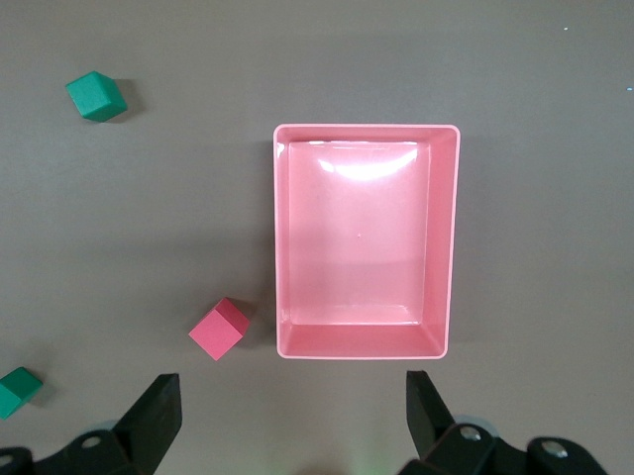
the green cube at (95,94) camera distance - 0.530 m.
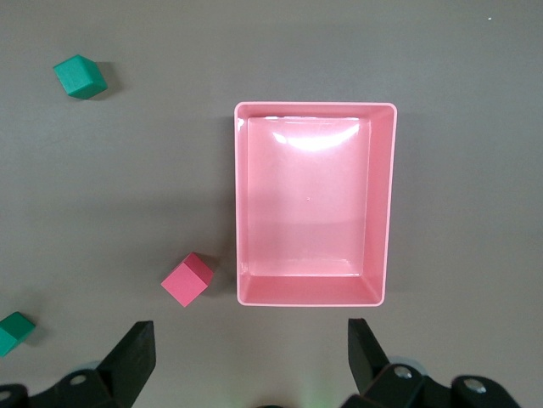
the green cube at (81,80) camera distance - 0.522 m.
